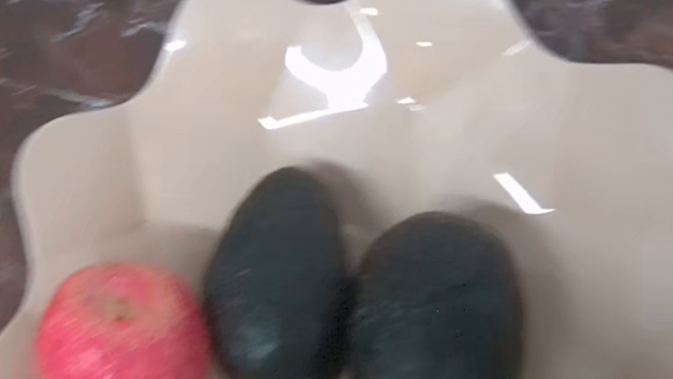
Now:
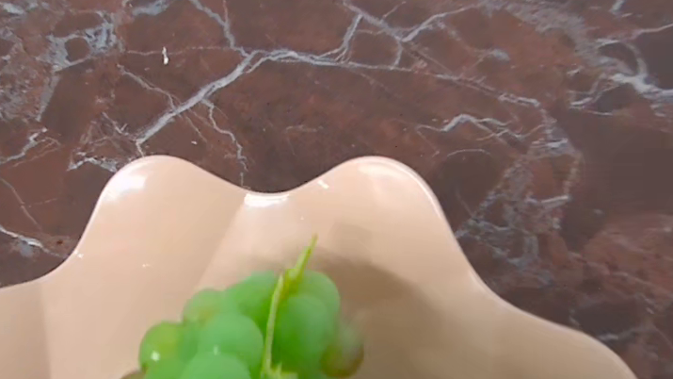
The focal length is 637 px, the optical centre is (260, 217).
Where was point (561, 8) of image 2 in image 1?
out of view
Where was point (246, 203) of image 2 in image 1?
[310, 12]
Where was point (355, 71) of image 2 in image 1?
out of view
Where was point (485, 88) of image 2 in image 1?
out of view
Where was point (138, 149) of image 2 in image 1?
hidden
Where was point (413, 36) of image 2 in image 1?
out of view
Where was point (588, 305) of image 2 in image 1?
hidden
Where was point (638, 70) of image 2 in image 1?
out of view
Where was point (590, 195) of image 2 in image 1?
out of view
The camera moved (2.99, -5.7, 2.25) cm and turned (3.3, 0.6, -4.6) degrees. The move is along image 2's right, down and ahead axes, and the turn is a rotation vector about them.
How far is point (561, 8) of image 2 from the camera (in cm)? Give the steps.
In image 1: out of view, so can't triangulate
Depth ≈ 32.9 cm
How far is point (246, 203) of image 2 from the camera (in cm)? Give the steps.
In image 1: (310, 12)
Lens distortion: small, but non-square pixels can throw off triangulation
Depth ≈ 25.2 cm
